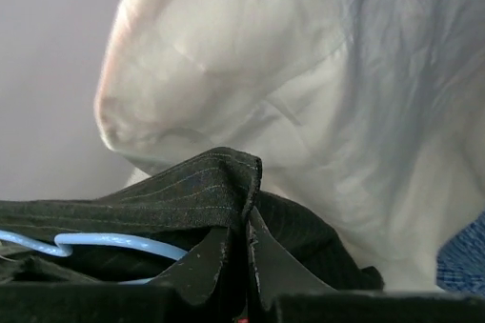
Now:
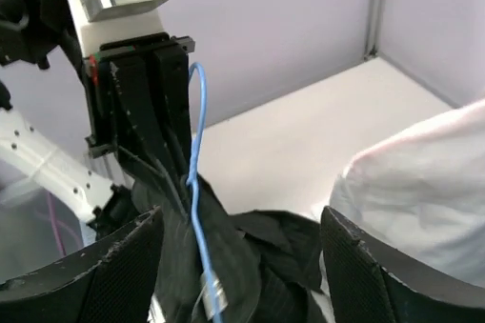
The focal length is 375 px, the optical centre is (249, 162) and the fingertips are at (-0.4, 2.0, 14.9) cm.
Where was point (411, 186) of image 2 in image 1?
[218, 90]
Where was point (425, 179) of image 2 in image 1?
[214, 68]
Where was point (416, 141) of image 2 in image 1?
[137, 29]
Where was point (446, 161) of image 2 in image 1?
[208, 24]
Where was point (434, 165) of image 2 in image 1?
[199, 41]
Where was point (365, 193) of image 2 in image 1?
[188, 147]
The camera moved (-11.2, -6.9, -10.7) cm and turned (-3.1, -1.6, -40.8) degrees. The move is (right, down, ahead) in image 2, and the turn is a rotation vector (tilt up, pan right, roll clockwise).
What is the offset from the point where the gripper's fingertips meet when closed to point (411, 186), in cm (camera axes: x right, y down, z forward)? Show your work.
Same point in image 1: (218, 90)
Lens distortion: small
Corrected for the turn = (218, 90) rotated by (3.1, 1.6, 40.8) degrees = (290, 71)
Disparity in x = 290 - 411 = -121 px
Pixels from centre = 290 - 249 = 41 px
Depth = (focal length · move right - pixels from centre · move ahead) / disparity = (375 · (-11.2) - 41 · (-10.7)) / (-121) = (-4200 - (-438.7)) / (-121) = -3761.3 / (-121) = 31.1 cm
Right of the camera = (x - centre x) · depth / focal length = (411 - 249) · 31.1 / 375 = 13.4 cm
Down from the camera = (y - centre y) · depth / focal length = (186 - 162) · 31.1 / 375 = 2.0 cm
Offset = (right, down, depth) - fingertips = (13.4, 2.0, 31.1) - (-0.4, 2.0, 14.9) = (13.8, 0.0, 16.2) cm
Between the fingers? no
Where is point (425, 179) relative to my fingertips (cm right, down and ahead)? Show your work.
Same point in image 1: (214, 68)
Lens distortion: small
Corrected for the turn = (214, 68) rotated by (3.1, 1.6, 40.8) degrees = (301, 51)
Disparity in y = 51 - 179 = -128 px
Pixels from centre = 51 - 162 = -111 px
Depth = (focal length · move down - pixels from centre · move ahead) / disparity = (375 · (-6.9) - (-111) · (-10.7)) / (-128) = (-2587.5 - 1187.7) / (-128) = -3775.2 / (-128) = 29.5 cm
Right of the camera ≈ 14.0 cm
Down from the camera ≈ 1.4 cm
Offset = (right, down, depth) - fingertips = (14.0, 1.4, 29.5) - (-0.4, 2.0, 14.9) = (14.4, -0.6, 14.6) cm
Between the fingers? no
